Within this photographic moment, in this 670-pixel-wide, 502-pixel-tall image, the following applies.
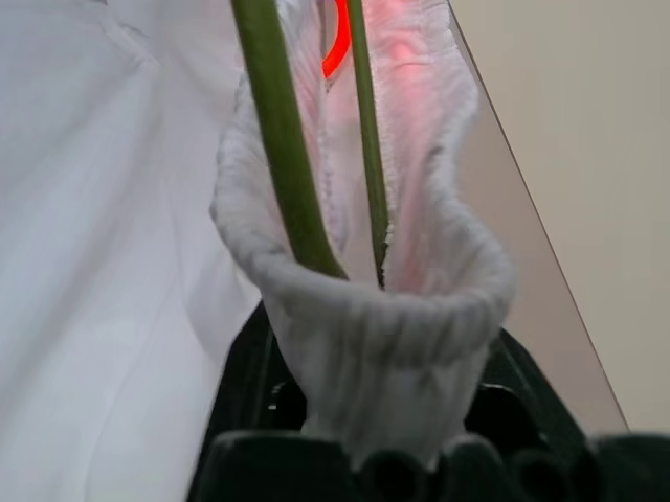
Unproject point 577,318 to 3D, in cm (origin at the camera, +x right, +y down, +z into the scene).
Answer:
(16.2, 4.6, 27.1)

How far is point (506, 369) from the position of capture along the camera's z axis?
67 millimetres

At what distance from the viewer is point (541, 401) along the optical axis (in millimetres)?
62

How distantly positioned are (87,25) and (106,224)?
0.091 m

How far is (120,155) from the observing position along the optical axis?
183 millimetres

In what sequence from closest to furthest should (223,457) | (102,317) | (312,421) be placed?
(223,457)
(312,421)
(102,317)

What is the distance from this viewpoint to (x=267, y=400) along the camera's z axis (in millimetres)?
61

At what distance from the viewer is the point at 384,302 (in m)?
0.063

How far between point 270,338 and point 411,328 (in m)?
0.024

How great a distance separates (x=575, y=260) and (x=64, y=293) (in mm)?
292

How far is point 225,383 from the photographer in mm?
63

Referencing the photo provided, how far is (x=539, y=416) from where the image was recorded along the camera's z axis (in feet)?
0.196

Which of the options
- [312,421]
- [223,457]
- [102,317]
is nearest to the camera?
[223,457]

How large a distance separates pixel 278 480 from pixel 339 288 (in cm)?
2.8

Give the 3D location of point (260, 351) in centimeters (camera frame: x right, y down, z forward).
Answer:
(-1.1, 1.7, 6.8)

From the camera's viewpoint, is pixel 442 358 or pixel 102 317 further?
pixel 102 317

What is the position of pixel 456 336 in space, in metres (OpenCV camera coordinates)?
(0.020, 0.014, 0.065)

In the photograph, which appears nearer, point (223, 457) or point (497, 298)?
point (223, 457)

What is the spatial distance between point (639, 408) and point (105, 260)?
1.107 ft

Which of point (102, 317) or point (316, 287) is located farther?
point (102, 317)

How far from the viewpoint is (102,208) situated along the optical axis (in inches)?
6.97

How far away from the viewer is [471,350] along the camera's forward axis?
0.066m
